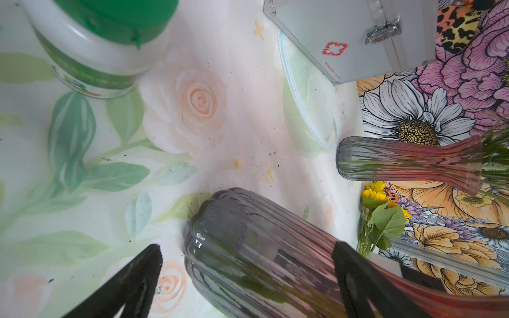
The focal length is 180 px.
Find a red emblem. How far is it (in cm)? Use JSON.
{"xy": [334, 49], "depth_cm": 29.2}
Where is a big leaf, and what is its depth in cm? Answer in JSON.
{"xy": [71, 134], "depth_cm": 12.2}
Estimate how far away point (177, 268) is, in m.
0.175
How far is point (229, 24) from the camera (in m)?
0.207
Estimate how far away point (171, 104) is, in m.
0.166
